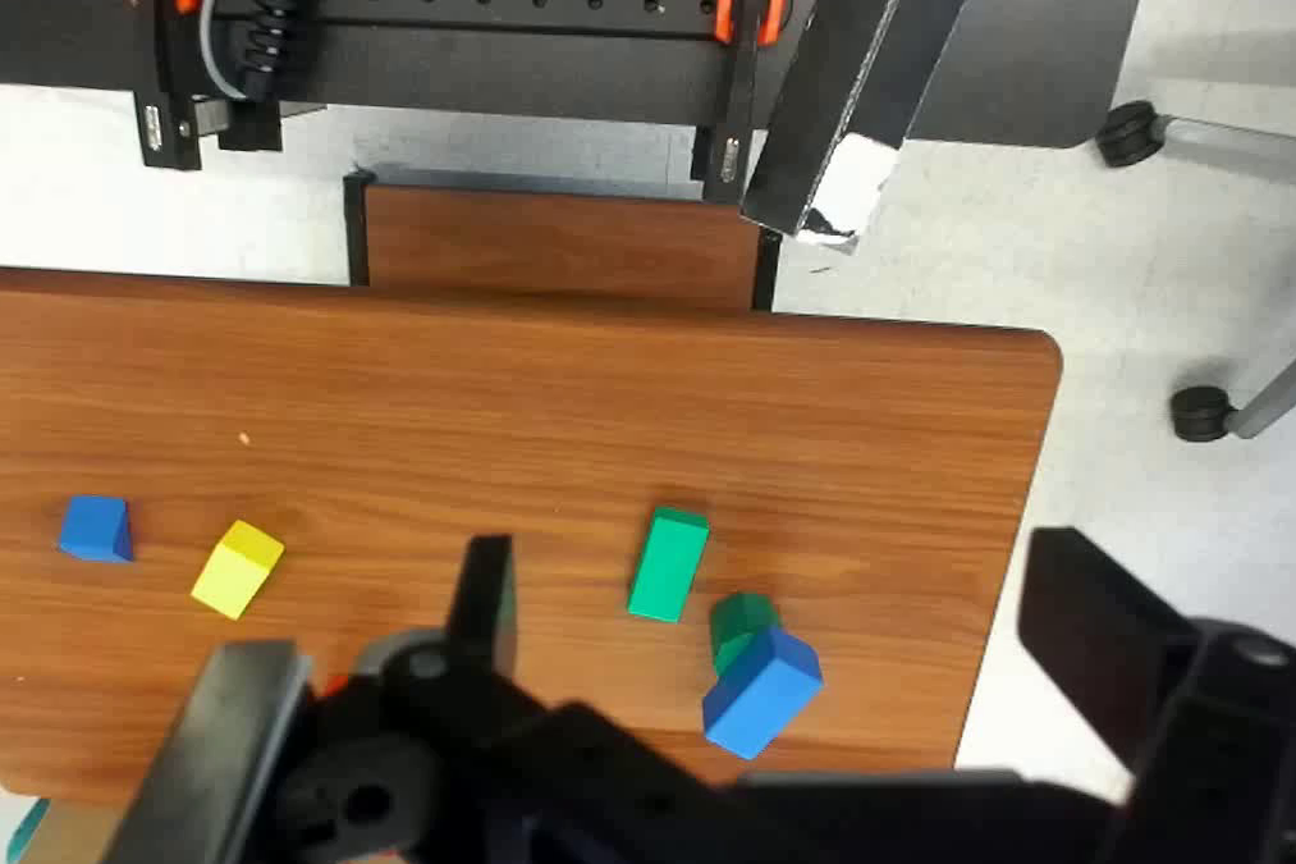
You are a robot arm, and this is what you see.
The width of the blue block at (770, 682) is 0.04 m.
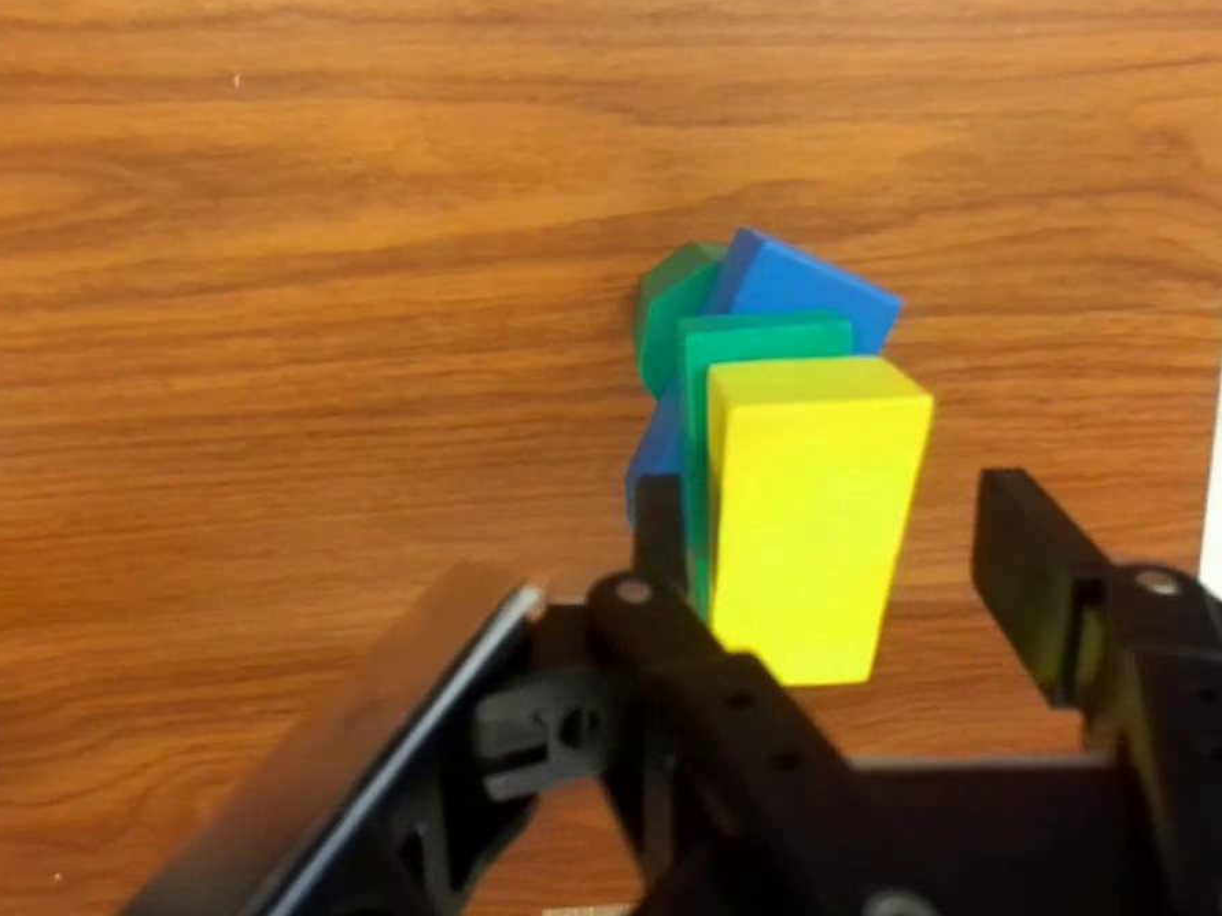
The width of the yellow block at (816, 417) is 0.03 m.
